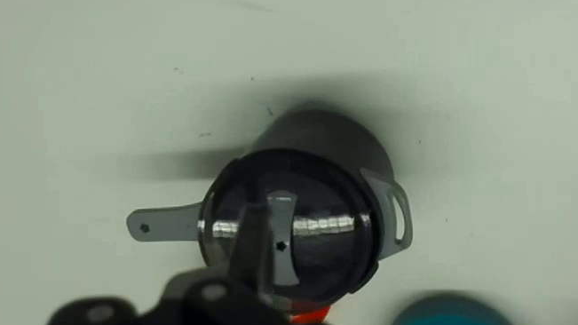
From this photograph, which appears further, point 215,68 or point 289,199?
point 215,68

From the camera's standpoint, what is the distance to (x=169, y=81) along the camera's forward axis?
495 millimetres

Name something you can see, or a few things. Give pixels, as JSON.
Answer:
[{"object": "grey bar handle", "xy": [281, 240]}]

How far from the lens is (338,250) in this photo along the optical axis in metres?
0.41

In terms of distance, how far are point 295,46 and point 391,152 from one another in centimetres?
10.4

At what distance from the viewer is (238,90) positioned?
1.591 feet

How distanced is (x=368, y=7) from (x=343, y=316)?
0.841 ft

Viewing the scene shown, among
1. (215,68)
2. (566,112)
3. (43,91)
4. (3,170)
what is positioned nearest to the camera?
(566,112)

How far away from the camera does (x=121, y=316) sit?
11.1 centimetres

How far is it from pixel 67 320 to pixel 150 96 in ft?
1.34

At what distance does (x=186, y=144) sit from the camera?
0.51m

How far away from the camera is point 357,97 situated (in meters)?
0.47

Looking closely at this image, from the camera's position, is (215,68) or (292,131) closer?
(292,131)

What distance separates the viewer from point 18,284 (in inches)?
24.16

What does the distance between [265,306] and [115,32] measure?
1.353 ft

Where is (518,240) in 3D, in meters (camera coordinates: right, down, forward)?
(0.171, 0.058, 0.480)

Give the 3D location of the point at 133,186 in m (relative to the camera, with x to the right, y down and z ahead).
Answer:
(-0.127, 0.020, 0.542)

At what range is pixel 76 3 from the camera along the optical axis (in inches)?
19.14
